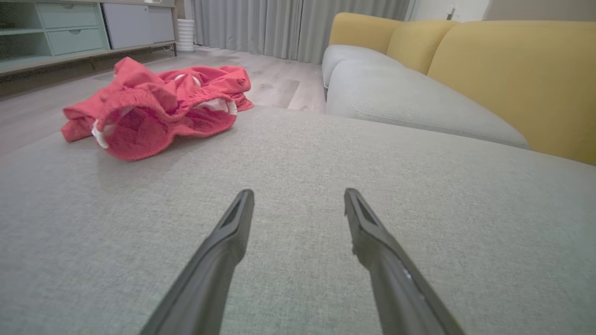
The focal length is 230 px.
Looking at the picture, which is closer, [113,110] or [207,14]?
[113,110]

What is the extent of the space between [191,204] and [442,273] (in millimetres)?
212

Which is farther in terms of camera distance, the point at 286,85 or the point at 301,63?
the point at 301,63

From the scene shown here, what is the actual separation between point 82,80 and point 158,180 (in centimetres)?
203.0

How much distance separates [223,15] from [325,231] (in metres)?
4.076

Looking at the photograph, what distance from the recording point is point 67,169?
0.225 m

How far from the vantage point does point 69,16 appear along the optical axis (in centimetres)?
136.9

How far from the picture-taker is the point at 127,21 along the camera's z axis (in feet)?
5.902

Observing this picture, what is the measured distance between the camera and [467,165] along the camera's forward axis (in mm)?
308

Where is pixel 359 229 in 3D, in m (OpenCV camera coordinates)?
(0.022, 0.019, 0.082)

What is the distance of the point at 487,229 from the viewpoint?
0.211 meters

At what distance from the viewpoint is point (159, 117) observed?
0.232m

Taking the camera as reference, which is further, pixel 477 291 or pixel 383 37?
pixel 383 37

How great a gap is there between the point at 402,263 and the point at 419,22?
7.832 ft

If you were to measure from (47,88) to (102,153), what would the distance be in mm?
1848

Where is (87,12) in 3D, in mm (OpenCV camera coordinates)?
(-1470, -1154, 1472)

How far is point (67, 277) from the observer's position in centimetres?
14.3

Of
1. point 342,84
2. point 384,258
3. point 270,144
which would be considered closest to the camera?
point 384,258

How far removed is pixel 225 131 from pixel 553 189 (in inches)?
17.74

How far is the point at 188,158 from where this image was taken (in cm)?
25.1

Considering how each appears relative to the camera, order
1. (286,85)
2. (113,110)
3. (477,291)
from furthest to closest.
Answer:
(286,85), (113,110), (477,291)

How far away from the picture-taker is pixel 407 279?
2.43 inches

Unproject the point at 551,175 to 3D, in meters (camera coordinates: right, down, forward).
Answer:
(0.380, -0.003, 0.324)
